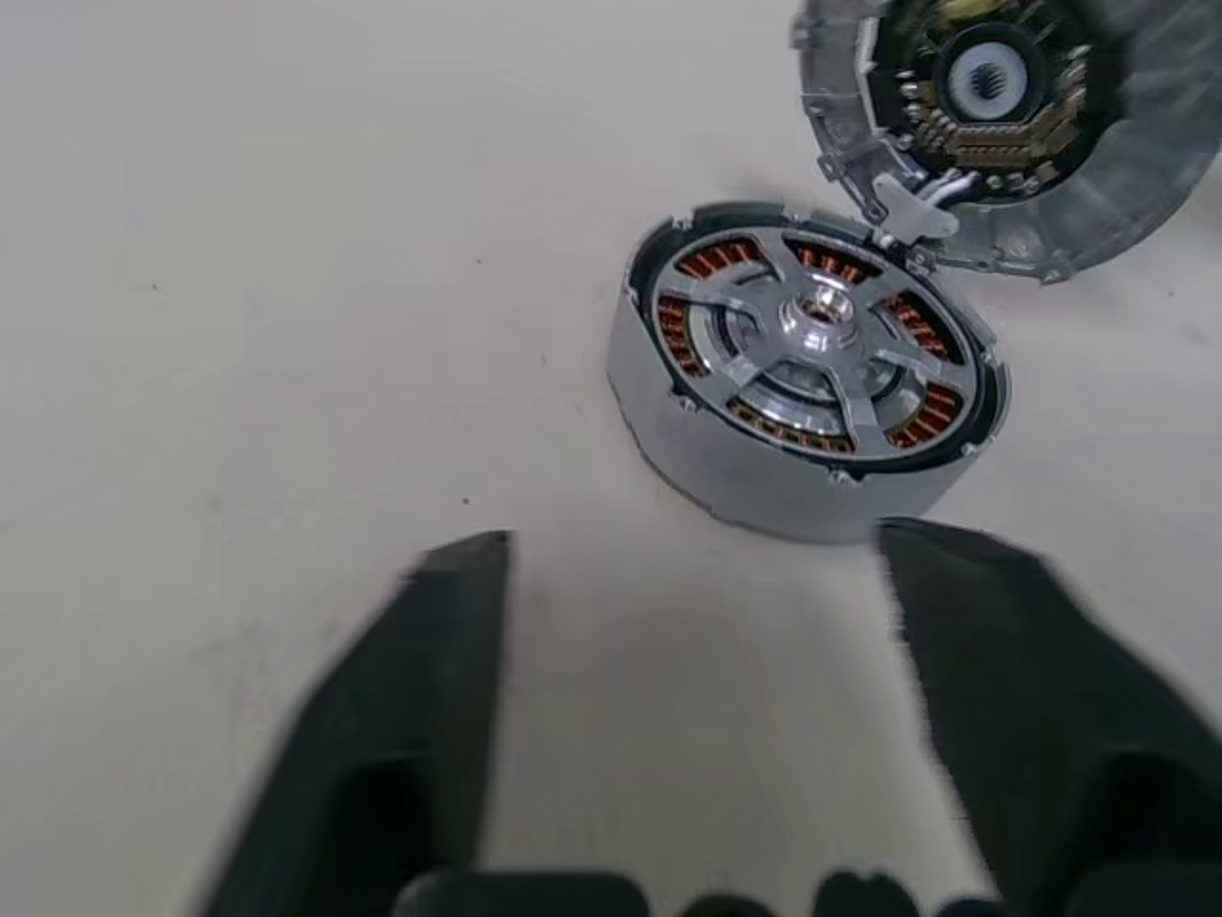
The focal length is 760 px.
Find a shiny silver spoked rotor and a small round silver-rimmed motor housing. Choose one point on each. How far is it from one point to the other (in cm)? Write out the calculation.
Shiny silver spoked rotor: pixel (827, 308), depth ≈ 16.9 cm
Small round silver-rimmed motor housing: pixel (659, 411), depth ≈ 15.7 cm
Difference across the image ≈ 4.6 cm
Depth difference = 16.9 − 15.7 = 1.2 cm
Total distance = √(difference across the image² + depth difference²) = √(4.6² + 1.2²) = 4.8 cm
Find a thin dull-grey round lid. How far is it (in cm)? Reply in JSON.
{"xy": [995, 88], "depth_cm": 16.2}
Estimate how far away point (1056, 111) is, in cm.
15.8
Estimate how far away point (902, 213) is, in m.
0.180
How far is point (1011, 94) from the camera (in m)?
0.161
